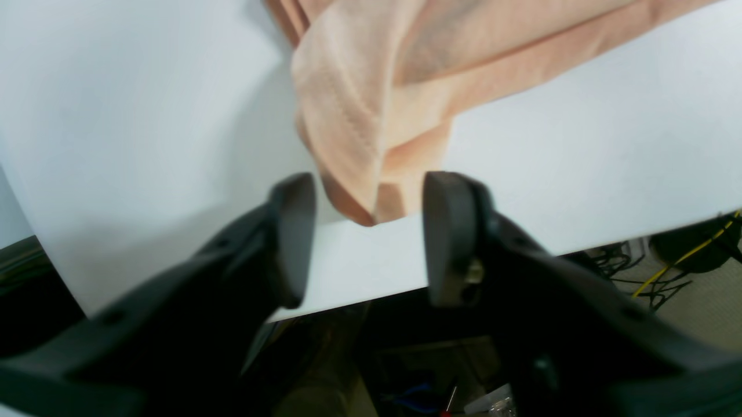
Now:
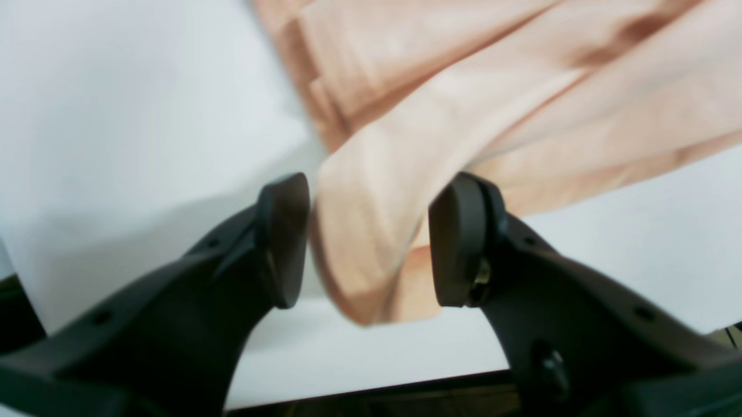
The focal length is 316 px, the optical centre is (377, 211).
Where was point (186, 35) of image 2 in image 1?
out of view
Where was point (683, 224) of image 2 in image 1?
[669, 91]
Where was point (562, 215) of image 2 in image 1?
[540, 95]
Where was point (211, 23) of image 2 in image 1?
out of view
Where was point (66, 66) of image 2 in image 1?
out of view
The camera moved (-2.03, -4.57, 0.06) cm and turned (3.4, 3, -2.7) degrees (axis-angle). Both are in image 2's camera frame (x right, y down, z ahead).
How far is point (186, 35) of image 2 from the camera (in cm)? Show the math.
Same point in image 1: out of view, so can't triangulate
Depth ≈ 16.9 cm
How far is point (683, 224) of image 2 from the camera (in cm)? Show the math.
Same point in image 1: (669, 91)
Lens distortion: small
Corrected for the turn = (669, 91) rotated by (-3.4, -3, 2.7) degrees = (639, 129)
Shift in y = 129 - 224 = -95 px
Pixels from centre = 129 - 211 = -82 px
Depth = (focal length * move down - pixels from centre * move ahead) / shift = (316 * (-4.57) - (-82) * 0.06) / (-95) = (-1444.12 - (-4.92)) / (-95) = -1439.2 / (-95) = 15.1 cm
